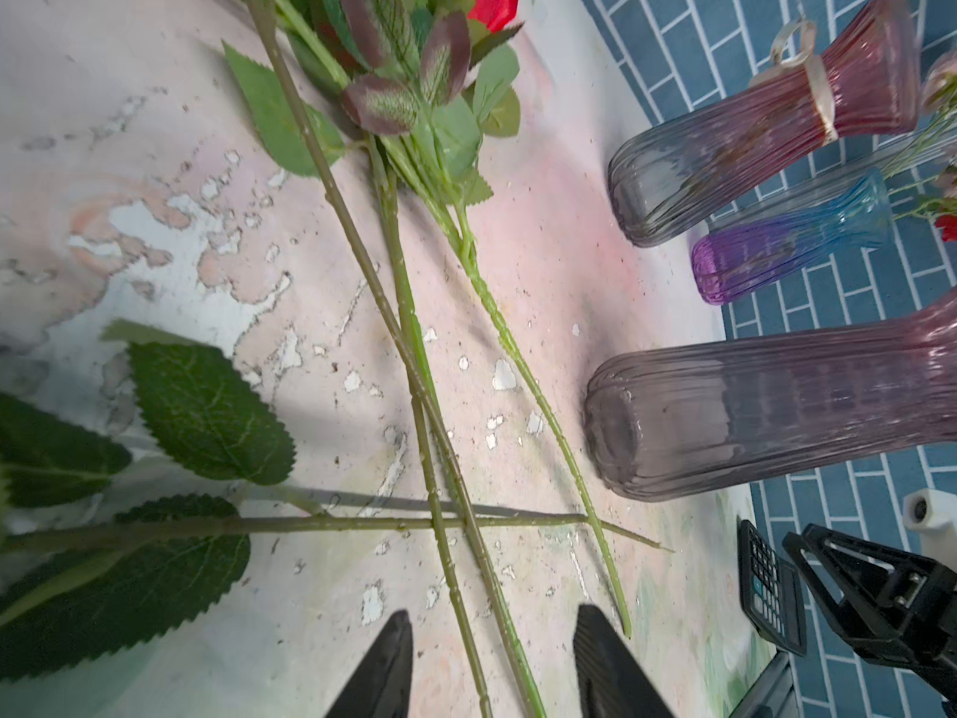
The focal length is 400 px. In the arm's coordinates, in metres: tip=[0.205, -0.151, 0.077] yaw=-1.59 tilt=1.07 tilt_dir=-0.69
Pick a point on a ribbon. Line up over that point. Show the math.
Ribbon: at (805, 58)
Where the gripper would land: (332, 594)
Offset right in the image: about 0.257 m
Offset up in the image: about 0.346 m
Image right, in the arm's axes = (cos(yaw), sin(yaw)) = (cos(-1.59), sin(-1.59)) = (-0.019, -1.000)
Image up, in the arm's axes = (-sin(yaw), cos(yaw)) = (1.000, -0.019)
Move = offset right * image right + offset up * image up = 0.257 * (-0.019, -1.000) + 0.346 * (1.000, -0.019) = (0.341, -0.264) m
New position = tip + move = (0.205, -0.151) + (0.341, -0.264) = (0.546, -0.415) m
Length of the move = sqrt(0.341^2 + (-0.264)^2) = 0.431 m
Lined up to begin with (within 0.02 m)? 0.431 >= 0.02, so no
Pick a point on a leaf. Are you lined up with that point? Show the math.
Leaf: at (171, 579)
Where the gripper would land: (332, 594)
Offset right in the image: about -0.048 m
Offset up in the image: about 0.009 m
Image right, in the arm's axes = (cos(yaw), sin(yaw)) = (cos(-1.59), sin(-1.59)) = (-0.019, -1.000)
Image up, in the arm's axes = (-sin(yaw), cos(yaw)) = (1.000, -0.019)
Move = offset right * image right + offset up * image up = -0.048 * (-0.019, -1.000) + 0.009 * (1.000, -0.019) = (0.010, 0.048) m
New position = tip + move = (0.205, -0.151) + (0.010, 0.048) = (0.215, -0.103) m
Length of the move = sqrt(0.010^2 + 0.048^2) = 0.049 m
Lined up (within 0.02 m)? 0.049 >= 0.02, so no
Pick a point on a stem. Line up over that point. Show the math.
Stem: at (467, 255)
Where the gripper would land: (332, 594)
Offset right in the image: about 0.037 m
Offset up in the image: about 0.134 m
Image right, in the arm's axes = (cos(yaw), sin(yaw)) = (cos(-1.59), sin(-1.59)) = (-0.019, -1.000)
Image up, in the arm's axes = (-sin(yaw), cos(yaw)) = (1.000, -0.019)
Move = offset right * image right + offset up * image up = 0.037 * (-0.019, -1.000) + 0.134 * (1.000, -0.019) = (0.133, -0.040) m
New position = tip + move = (0.205, -0.151) + (0.133, -0.040) = (0.338, -0.191) m
Length of the move = sqrt(0.133^2 + (-0.040)^2) = 0.139 m
Lined up to begin with (within 0.02 m)? 0.139 >= 0.02, so no
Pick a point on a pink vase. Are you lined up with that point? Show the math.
Pink vase: at (698, 160)
Where the gripper would land: (332, 594)
Offset right in the image: about 0.262 m
Offset up in the image: about 0.312 m
Image right, in the arm's axes = (cos(yaw), sin(yaw)) = (cos(-1.59), sin(-1.59)) = (-0.019, -1.000)
Image up, in the arm's axes = (-sin(yaw), cos(yaw)) = (1.000, -0.019)
Move = offset right * image right + offset up * image up = 0.262 * (-0.019, -1.000) + 0.312 * (1.000, -0.019) = (0.307, -0.268) m
New position = tip + move = (0.205, -0.151) + (0.307, -0.268) = (0.512, -0.419) m
Length of the move = sqrt(0.307^2 + (-0.268)^2) = 0.408 m
Lined up (within 0.02 m)? 0.408 >= 0.02, so no
